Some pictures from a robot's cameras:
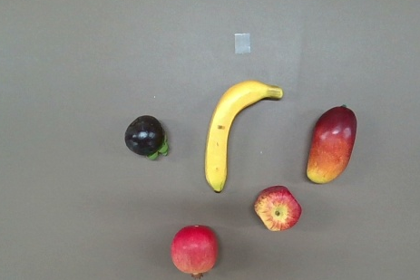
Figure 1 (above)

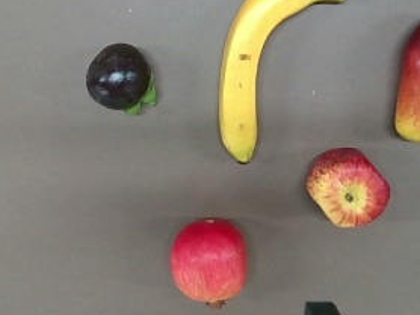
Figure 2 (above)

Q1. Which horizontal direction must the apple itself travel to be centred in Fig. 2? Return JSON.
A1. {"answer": "left"}

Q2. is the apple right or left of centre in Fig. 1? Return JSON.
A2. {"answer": "right"}

